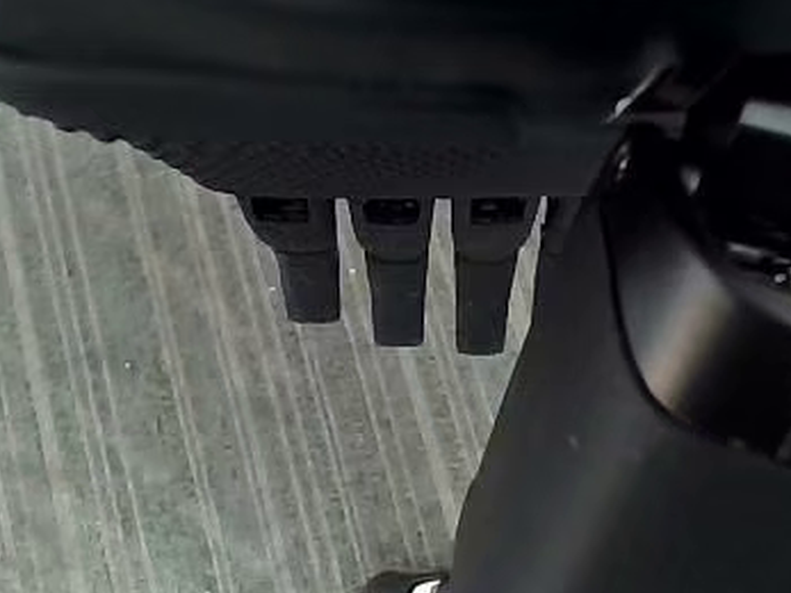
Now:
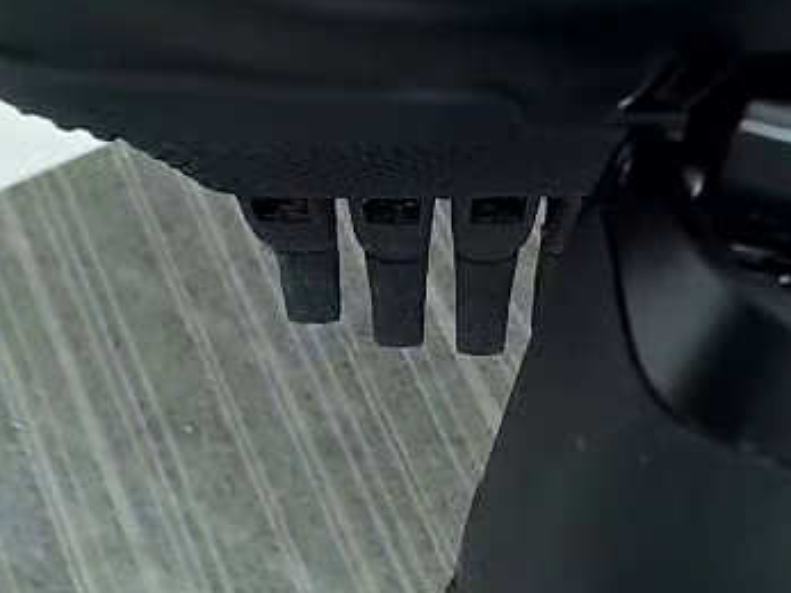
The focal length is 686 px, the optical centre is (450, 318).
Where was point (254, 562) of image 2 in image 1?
[168, 503]
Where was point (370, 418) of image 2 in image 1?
[306, 387]
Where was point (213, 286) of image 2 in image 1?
[177, 233]
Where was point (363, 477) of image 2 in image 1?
[289, 441]
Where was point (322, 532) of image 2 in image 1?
[240, 486]
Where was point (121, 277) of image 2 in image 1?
[87, 206]
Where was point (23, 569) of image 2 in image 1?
out of view
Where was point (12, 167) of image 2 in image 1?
out of view
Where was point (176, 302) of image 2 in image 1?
[138, 241]
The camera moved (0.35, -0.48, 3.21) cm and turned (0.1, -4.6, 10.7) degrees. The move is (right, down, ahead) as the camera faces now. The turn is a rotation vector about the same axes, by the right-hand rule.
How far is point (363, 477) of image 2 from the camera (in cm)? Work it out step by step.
Same point in image 1: (289, 441)
Lens distortion: small
With the camera's turn undone = (289, 441) rotated by (-0.1, 4.6, -10.7) degrees = (371, 463)
Disparity in y = 463 - 477 = -14 px
Pixels from centre = 463 - 318 = 145 px
Depth = (focal length * move down - pixels from centre * move ahead) / disparity = (686 * (-0.48) - 145 * 3.21) / (-14) = (-329.28 - 465.45) / (-14) = -794.73 / (-14) = 56.8 cm
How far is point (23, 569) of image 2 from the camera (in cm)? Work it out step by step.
Same point in image 1: out of view, so can't triangulate
Depth by eye ~ 54.7 cm
